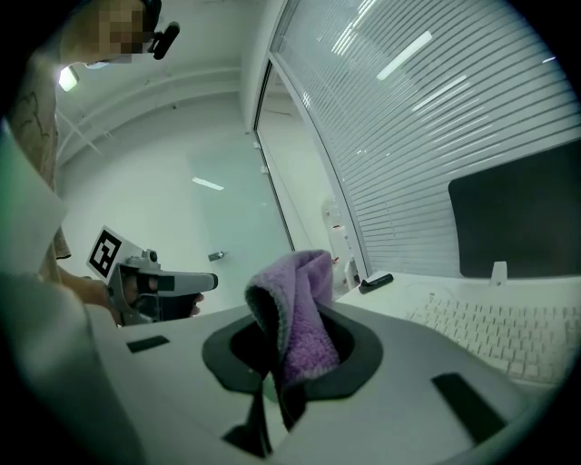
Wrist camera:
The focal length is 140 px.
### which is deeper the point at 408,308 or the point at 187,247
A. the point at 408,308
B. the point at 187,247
B. the point at 187,247

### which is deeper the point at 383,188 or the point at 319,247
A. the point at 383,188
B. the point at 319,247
B. the point at 319,247

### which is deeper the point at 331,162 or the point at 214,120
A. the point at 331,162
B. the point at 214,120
B. the point at 214,120

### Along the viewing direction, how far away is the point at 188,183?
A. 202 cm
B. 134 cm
B. 134 cm

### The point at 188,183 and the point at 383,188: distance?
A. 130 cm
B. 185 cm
B. 185 cm

